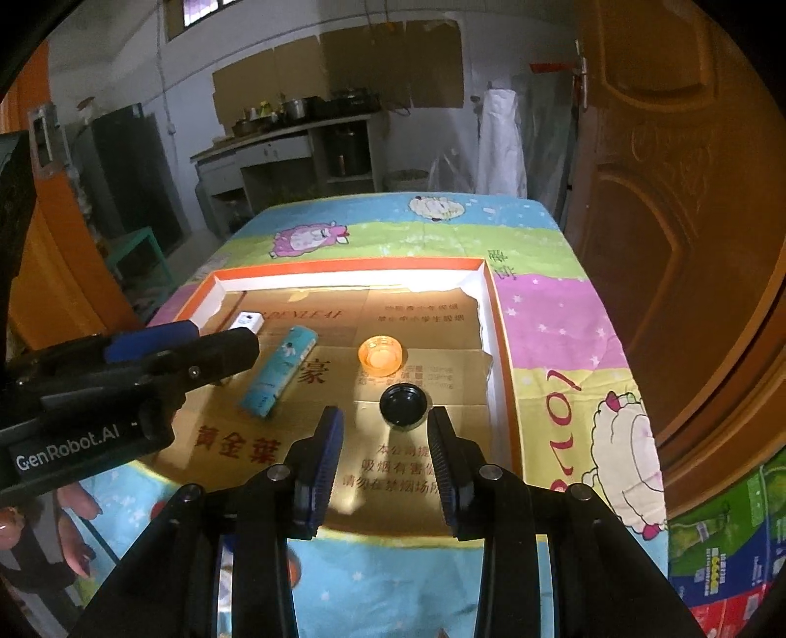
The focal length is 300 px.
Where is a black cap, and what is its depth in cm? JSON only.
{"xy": [403, 405], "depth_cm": 18.6}
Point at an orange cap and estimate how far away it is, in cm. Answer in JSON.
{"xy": [379, 356], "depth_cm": 21.7}
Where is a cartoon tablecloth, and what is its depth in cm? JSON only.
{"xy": [555, 319], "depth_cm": 24.8}
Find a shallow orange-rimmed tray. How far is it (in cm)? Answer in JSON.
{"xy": [492, 305], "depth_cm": 23.0}
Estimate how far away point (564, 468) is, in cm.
15.5
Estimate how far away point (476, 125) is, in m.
1.573
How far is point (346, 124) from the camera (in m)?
1.355
